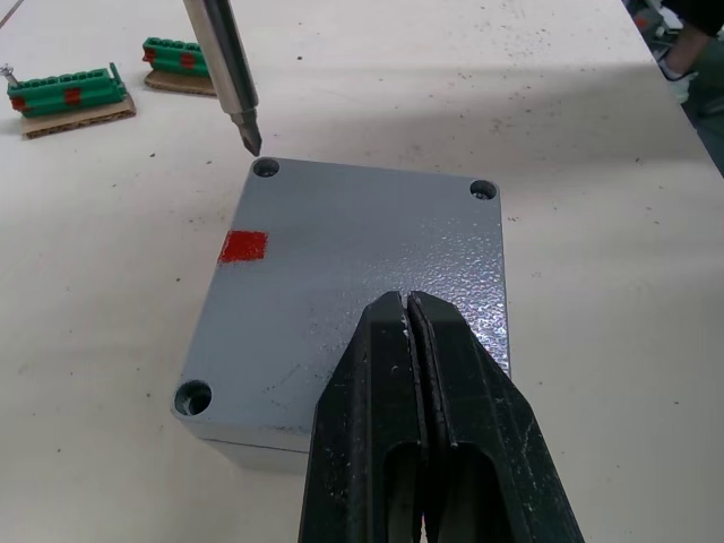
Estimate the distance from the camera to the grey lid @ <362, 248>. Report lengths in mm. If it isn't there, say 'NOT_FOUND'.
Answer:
114
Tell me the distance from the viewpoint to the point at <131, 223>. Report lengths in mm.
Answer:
181
